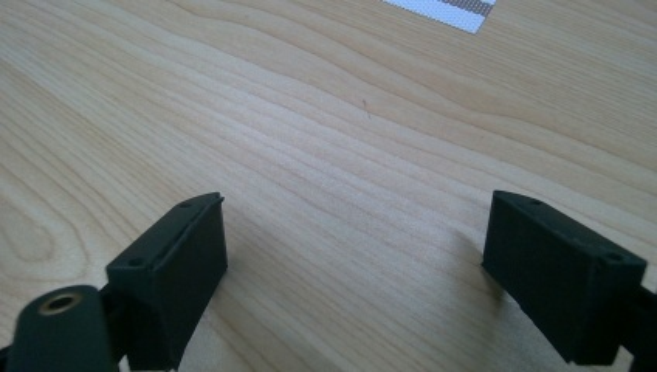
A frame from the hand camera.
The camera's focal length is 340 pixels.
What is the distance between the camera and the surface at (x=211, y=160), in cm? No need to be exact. Looks like 12 centimetres.
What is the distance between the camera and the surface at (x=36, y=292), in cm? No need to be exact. Looks like 10 centimetres.
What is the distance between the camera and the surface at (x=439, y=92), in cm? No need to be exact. Looks like 13 centimetres.
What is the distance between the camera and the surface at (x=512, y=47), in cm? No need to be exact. Looks like 15 centimetres.
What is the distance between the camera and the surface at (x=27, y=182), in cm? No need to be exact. Looks like 11 centimetres.
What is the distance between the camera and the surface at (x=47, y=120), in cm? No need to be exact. Looks like 13 centimetres.
